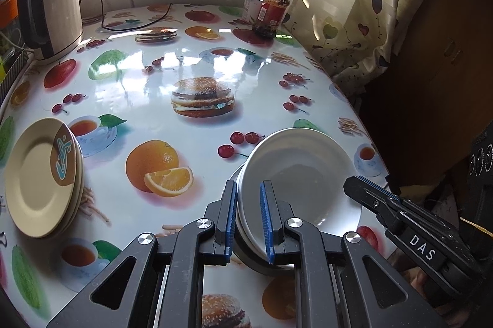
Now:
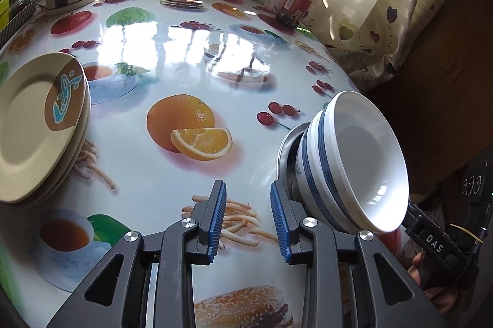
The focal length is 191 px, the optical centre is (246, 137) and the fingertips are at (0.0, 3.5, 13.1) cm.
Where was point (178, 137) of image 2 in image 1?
[150, 179]
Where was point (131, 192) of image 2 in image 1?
[120, 224]
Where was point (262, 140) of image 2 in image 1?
[221, 173]
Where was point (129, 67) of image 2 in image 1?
[109, 119]
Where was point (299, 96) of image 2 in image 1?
[266, 119]
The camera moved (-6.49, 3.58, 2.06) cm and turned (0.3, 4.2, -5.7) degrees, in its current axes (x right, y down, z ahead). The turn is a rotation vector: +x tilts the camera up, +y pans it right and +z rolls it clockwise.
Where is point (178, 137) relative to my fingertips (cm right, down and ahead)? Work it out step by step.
In image 1: (150, 179)
Lens distortion: too large to triangulate
Depth ≈ 15.9 cm
Right of the camera ≈ -5.9 cm
Down from the camera ≈ 0.0 cm
Offset = (right, down, depth) - fingertips = (-5.9, 0.0, 15.9) - (0.0, 3.5, 13.1) = (-5.9, -3.5, 2.8) cm
Is that point where the fingertips would close? no
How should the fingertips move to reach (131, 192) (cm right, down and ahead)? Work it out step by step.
In image 1: (120, 224)
Lens distortion: too large to triangulate
Depth ≈ 12.0 cm
Right of the camera ≈ -8.7 cm
Down from the camera ≈ 4.1 cm
Offset = (right, down, depth) - fingertips = (-8.7, 4.1, 12.0) - (0.0, 3.5, 13.1) = (-8.7, 0.6, -1.1) cm
Is that point where the fingertips would close? no
